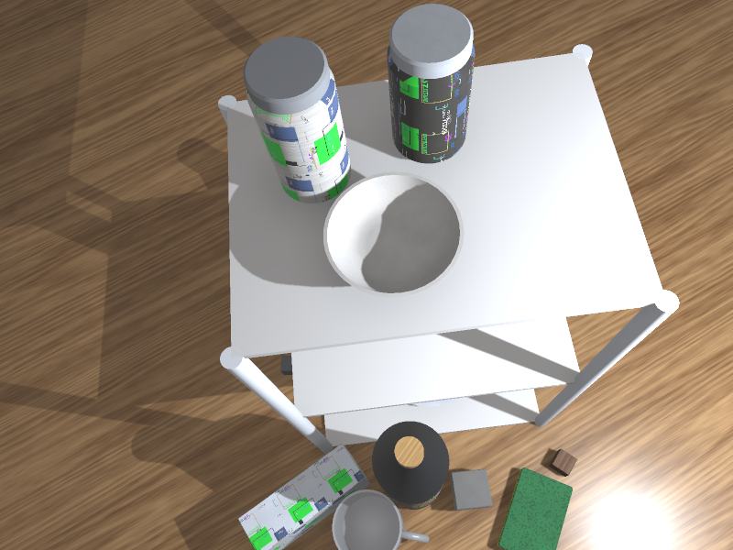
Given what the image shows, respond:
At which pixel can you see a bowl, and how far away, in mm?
(393, 234), 478 mm

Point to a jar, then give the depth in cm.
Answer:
[299, 117], 39.7 cm

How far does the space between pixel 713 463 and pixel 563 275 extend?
604mm

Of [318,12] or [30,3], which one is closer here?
[318,12]

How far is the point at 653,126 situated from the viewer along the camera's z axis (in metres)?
1.101

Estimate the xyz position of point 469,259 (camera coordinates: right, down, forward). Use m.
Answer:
(0.081, -0.012, 0.468)

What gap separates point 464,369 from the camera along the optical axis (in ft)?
2.258

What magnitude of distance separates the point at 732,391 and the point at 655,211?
1.049 ft

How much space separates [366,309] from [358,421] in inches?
19.96

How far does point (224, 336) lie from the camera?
3.299ft

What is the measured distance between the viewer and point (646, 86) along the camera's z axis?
1.138 meters

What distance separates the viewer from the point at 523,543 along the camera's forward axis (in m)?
0.822

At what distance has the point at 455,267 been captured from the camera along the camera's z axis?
0.467m

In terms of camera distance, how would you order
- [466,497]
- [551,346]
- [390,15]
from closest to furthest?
[551,346], [466,497], [390,15]

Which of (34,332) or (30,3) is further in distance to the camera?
(30,3)

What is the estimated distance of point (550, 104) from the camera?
521 millimetres

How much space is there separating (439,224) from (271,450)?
1.923 ft

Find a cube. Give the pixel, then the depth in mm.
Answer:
(470, 489), 831 mm

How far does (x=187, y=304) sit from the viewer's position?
103.5 centimetres

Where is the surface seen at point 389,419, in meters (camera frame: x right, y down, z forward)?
(0.036, 0.223, 0.922)
